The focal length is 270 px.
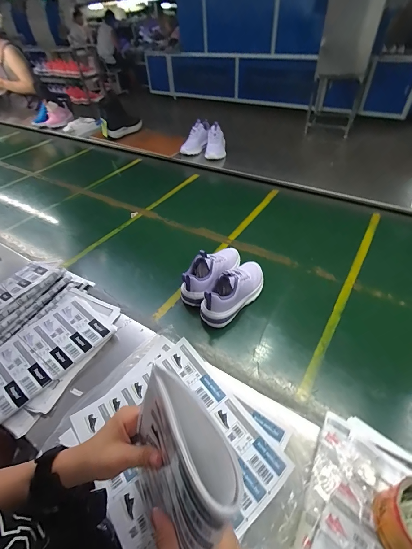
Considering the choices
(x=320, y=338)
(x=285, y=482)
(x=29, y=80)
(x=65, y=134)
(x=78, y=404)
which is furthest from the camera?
(x=29, y=80)

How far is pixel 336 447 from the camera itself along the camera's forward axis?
0.38m

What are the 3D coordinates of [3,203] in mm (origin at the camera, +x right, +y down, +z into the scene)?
(-877, -308, 1175)

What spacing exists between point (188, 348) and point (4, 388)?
0.33 m

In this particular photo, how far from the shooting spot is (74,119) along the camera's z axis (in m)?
1.73

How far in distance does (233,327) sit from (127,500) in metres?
0.35

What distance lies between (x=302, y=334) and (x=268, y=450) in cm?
25.3

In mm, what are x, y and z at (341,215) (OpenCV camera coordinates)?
(646, -283, 1291)

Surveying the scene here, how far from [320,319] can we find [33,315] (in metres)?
0.64

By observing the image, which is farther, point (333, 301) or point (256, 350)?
point (333, 301)

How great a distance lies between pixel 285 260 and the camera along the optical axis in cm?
76.0

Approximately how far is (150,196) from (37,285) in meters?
0.81

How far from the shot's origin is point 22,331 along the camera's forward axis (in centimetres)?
55.2

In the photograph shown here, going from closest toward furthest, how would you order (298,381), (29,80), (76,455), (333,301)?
1. (76,455)
2. (298,381)
3. (333,301)
4. (29,80)

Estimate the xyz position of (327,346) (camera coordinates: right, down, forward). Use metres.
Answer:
(0.253, 0.149, 0.566)

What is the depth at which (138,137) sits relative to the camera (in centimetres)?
147.4

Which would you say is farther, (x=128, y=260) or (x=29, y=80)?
(x=29, y=80)

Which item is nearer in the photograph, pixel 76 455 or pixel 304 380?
pixel 76 455

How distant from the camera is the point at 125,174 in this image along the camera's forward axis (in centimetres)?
125.7

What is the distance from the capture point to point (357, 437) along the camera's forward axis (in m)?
0.41

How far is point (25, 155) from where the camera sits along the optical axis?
5.087 feet

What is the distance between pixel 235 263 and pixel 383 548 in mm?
541

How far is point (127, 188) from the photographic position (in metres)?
1.27
